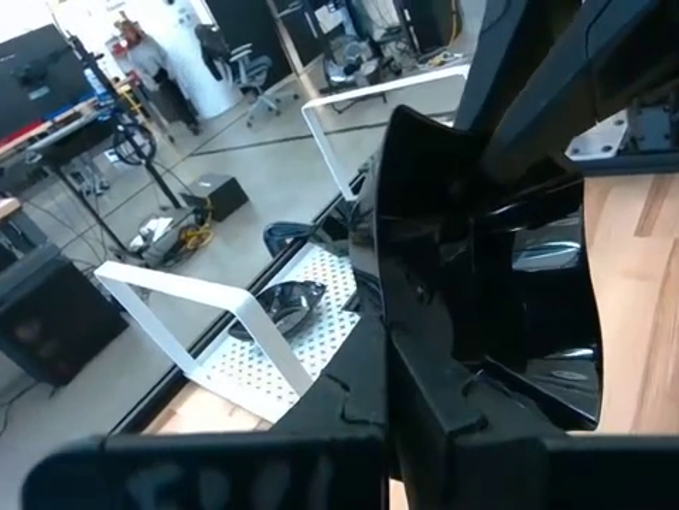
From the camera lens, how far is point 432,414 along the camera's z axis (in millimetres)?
68

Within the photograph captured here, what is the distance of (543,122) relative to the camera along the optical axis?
0.398 feet

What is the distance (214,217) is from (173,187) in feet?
1.900

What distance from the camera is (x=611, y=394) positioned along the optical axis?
28.1 centimetres

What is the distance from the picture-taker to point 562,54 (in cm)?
11.6

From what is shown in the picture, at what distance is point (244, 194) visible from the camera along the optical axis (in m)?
3.342

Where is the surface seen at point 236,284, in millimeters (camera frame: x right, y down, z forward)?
(-539, 153, 2432)

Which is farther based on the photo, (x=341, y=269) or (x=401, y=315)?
(x=341, y=269)

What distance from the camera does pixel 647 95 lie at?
13.1 centimetres

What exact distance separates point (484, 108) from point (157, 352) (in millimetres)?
2362

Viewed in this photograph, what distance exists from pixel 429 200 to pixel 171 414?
16.36 inches

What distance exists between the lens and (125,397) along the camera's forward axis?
2.052 meters

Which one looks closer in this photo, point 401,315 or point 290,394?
point 401,315

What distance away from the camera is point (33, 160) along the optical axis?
2.791 meters

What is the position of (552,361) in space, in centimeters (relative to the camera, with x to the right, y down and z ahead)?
(6.6, 3.3, 13.9)

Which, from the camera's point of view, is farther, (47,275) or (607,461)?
(47,275)

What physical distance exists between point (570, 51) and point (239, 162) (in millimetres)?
4145
